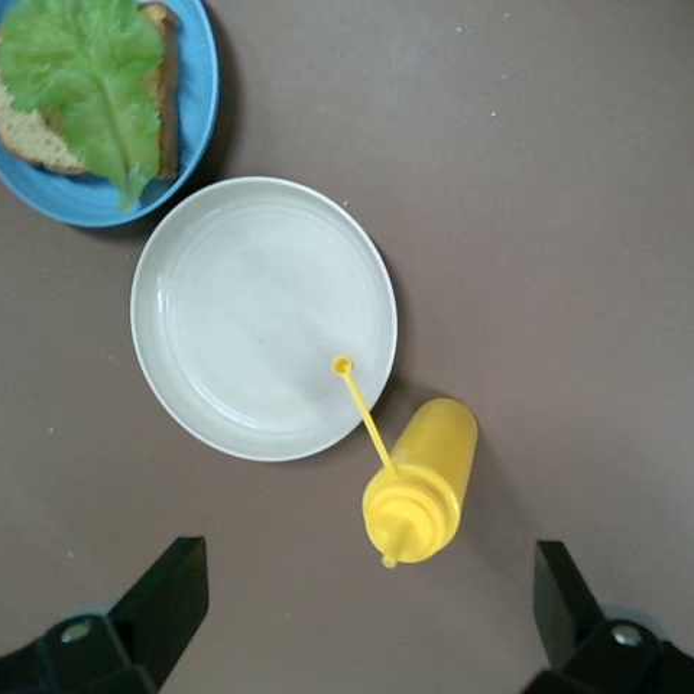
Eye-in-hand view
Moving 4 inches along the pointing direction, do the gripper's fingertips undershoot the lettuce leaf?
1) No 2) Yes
2
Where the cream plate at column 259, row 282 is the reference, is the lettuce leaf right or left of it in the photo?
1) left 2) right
1
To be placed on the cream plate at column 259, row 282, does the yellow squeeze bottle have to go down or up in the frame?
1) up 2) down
1
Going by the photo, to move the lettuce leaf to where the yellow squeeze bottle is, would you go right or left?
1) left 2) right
2
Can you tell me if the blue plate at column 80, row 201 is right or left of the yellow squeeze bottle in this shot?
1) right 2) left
2
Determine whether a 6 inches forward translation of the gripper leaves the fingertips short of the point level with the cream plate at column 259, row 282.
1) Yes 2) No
1
